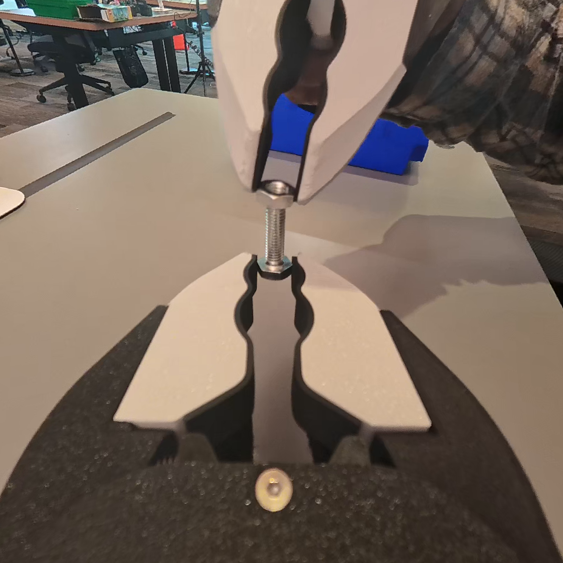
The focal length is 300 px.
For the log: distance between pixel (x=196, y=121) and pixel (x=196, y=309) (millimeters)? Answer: roughly 597 millimeters
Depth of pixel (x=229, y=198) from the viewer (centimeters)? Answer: Around 38.5 centimeters.
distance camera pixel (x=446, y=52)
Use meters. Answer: That's 0.177 meters.
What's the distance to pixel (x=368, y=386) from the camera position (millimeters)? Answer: 72 millimeters from the camera.
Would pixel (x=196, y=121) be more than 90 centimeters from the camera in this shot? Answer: nope
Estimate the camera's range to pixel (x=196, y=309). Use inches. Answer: Depth: 3.6 inches.
